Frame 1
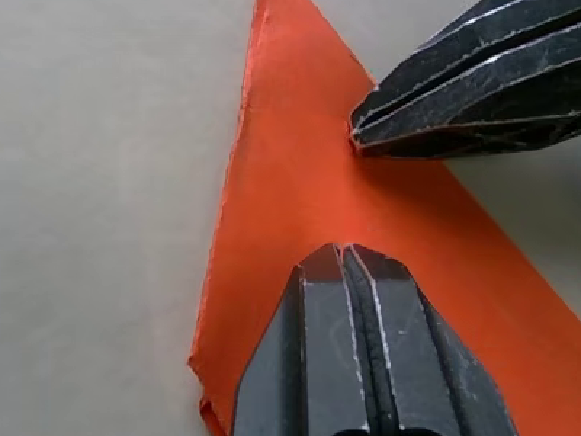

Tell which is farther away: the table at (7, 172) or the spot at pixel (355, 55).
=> The spot at pixel (355, 55), I'd say.
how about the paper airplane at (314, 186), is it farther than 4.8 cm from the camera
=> yes
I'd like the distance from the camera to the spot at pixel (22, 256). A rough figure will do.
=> 9 cm, roughly.
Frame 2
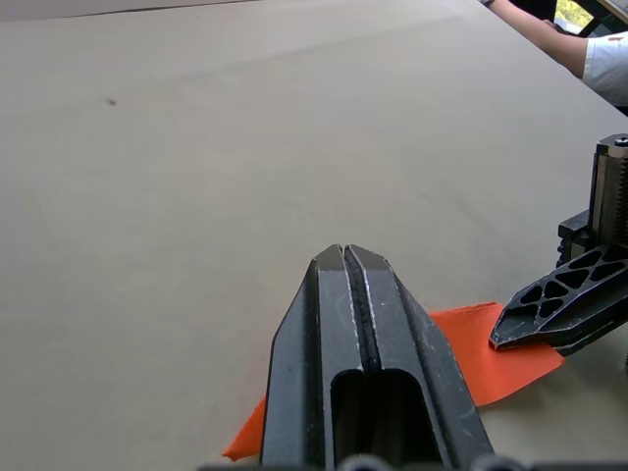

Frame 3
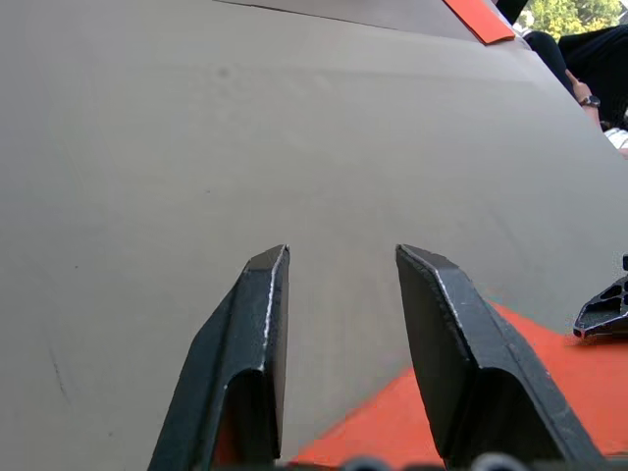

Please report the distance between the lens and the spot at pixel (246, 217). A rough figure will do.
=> Around 17 cm.
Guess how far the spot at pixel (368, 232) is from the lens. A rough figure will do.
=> I'd say 20 cm.
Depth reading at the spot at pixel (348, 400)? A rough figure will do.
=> Roughly 14 cm from the viewpoint.
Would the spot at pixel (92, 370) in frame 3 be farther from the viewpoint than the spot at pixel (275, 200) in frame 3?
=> no
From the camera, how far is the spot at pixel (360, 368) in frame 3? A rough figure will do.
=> It's roughly 15 cm from the lens.
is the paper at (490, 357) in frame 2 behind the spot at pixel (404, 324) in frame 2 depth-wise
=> yes
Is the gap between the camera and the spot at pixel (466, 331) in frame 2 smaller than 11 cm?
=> no
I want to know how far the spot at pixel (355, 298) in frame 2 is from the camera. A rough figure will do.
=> Estimated at 7 cm.
